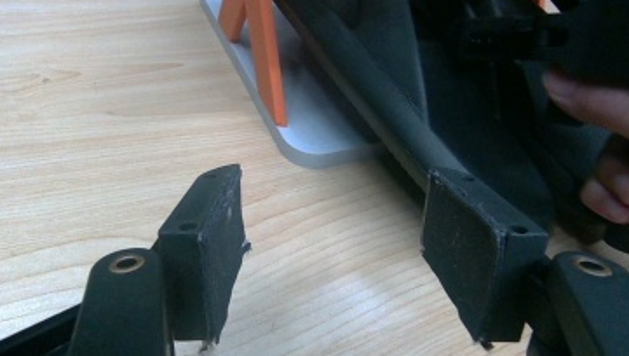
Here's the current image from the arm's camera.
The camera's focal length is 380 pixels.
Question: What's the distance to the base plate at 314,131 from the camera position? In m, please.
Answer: 0.244 m.

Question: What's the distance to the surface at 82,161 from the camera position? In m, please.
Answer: 0.209 m.

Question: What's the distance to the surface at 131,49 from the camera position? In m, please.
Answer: 0.296 m.

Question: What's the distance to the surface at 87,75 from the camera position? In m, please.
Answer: 0.264 m.

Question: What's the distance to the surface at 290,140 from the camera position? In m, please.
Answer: 0.233 m.

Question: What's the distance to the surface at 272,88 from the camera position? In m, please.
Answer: 0.238 m.

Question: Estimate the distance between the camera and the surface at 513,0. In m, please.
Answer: 0.256 m.

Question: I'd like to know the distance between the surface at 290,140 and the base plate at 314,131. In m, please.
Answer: 0.020 m.

